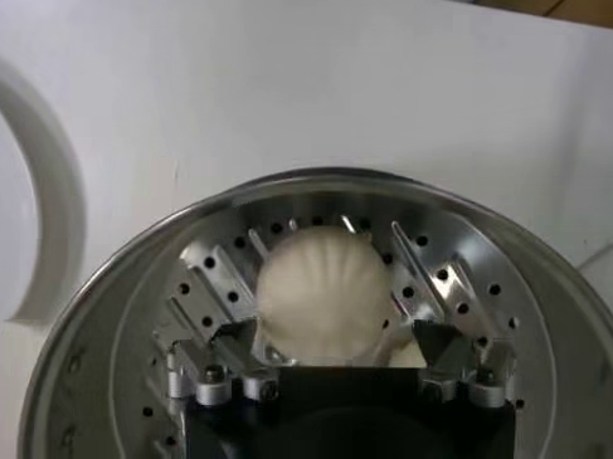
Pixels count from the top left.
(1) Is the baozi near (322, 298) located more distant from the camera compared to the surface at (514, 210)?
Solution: nope
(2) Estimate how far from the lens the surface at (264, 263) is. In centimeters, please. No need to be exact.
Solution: approx. 23 cm
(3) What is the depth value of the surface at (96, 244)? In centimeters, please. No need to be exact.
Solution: approx. 40 cm
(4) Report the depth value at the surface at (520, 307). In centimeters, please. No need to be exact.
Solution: approx. 24 cm
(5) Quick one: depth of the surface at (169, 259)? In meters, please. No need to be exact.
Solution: approx. 0.24 m
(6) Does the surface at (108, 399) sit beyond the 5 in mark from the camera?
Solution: yep
